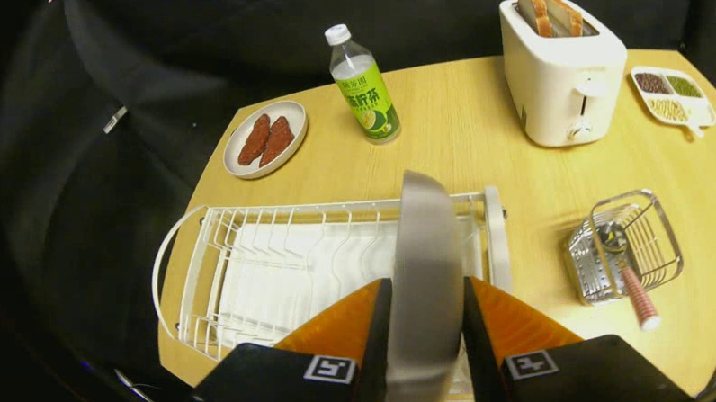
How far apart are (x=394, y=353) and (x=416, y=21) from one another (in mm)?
594

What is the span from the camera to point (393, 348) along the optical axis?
0.094 m

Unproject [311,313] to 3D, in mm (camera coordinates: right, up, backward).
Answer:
(-61, -152, -325)

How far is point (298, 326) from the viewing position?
322 mm

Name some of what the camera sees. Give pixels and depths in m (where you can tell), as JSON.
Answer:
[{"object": "wire basket", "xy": [632, 256]}, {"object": "white wire dish rack", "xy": [265, 261]}, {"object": "toaster", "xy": [562, 81], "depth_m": 0.216}, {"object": "plate", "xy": [425, 279]}]

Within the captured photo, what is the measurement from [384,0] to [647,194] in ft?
1.787

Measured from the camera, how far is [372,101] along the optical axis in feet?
1.158

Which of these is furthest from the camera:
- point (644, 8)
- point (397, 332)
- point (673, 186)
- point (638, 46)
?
point (638, 46)

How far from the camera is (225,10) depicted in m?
0.437

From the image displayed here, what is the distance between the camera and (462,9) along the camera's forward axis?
423 millimetres

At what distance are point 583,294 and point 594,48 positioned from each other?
11.49 inches

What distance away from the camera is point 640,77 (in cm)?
27.9

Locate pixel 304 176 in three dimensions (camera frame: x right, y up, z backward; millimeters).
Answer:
(-84, 41, -454)

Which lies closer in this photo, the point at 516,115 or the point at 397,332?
the point at 397,332

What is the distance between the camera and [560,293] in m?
0.234

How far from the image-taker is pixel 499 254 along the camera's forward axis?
184mm

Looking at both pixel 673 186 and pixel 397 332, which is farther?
pixel 673 186

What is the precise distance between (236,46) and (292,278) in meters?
0.543
